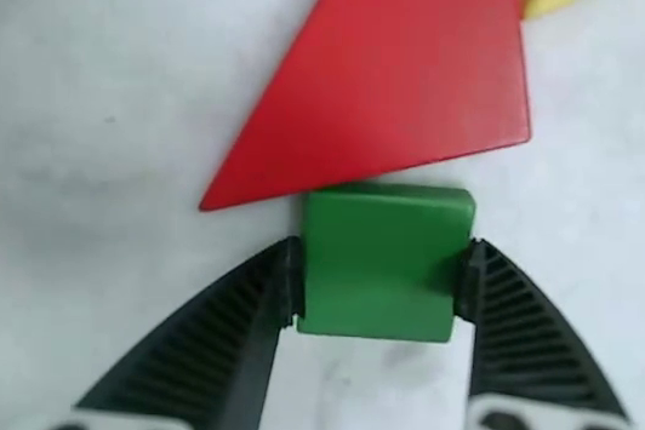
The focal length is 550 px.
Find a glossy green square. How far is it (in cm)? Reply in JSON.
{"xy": [386, 256], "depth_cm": 11.7}
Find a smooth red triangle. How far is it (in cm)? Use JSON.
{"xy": [407, 73], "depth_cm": 10.3}
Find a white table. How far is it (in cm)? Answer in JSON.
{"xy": [57, 73], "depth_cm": 11.0}
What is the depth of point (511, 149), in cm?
11.5
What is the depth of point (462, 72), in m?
0.102
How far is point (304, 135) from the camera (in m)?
0.109
